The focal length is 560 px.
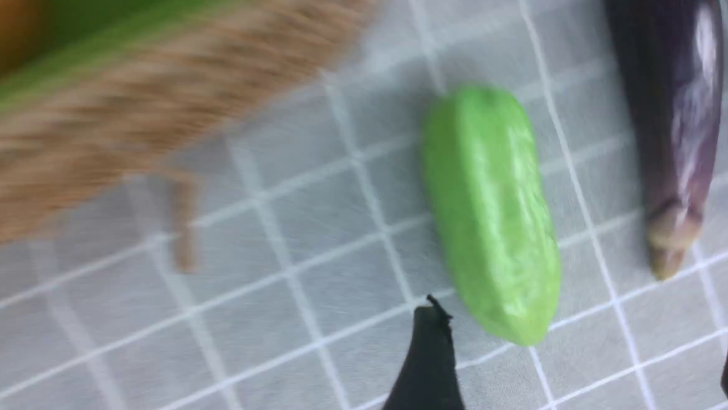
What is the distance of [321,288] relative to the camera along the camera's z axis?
26.6cm

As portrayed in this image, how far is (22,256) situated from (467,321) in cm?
22.2

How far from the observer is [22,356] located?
0.254 m

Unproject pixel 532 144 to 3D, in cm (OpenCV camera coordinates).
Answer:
(6.7, -2.4, 22.3)

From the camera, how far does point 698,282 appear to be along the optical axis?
28.7cm

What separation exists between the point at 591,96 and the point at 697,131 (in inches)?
1.95

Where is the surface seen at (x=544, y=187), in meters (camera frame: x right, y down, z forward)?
(0.089, -0.009, 0.275)

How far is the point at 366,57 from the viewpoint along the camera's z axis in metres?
0.262

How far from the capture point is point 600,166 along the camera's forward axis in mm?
277

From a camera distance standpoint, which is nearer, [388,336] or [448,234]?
[448,234]

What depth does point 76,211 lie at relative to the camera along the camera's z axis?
0.250 m

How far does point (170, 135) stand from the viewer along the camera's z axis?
0.757 ft

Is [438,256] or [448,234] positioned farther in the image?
[438,256]

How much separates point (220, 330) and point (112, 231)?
0.066 m

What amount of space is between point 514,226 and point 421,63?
94 mm

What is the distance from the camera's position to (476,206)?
21.6cm

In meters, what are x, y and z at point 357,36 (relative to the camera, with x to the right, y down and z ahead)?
(-0.003, -0.078, 0.261)

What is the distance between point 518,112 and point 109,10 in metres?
0.175

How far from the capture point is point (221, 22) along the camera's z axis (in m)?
0.136

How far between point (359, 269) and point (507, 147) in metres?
0.094
